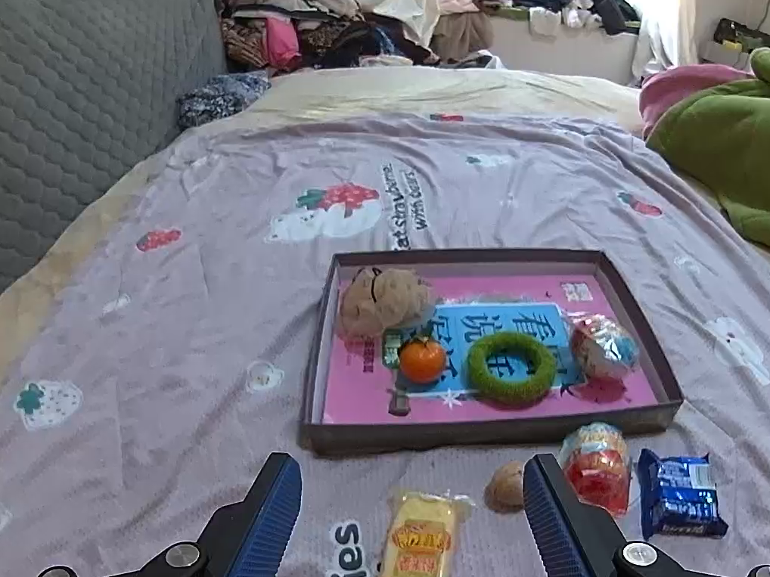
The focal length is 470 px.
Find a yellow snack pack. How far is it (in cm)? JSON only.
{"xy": [417, 557], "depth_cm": 25.5}
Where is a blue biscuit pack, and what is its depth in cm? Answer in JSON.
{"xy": [681, 497], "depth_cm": 27.5}
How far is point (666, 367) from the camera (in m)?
0.362
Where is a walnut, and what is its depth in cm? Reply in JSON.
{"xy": [504, 487], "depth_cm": 29.3}
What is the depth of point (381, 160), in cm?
72.9
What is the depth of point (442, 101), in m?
1.089
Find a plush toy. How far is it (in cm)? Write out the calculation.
Position in the image: (383, 296)
Endpoints: (338, 304), (436, 301)
Size in the image = sqrt((436 - 338)^2 + (304 - 301)^2) = 98 px
True size: about 9.1 cm
Distance from the camera = focal length * true size / size in the image = 470 * 9.1 / 98 = 43.6 cm
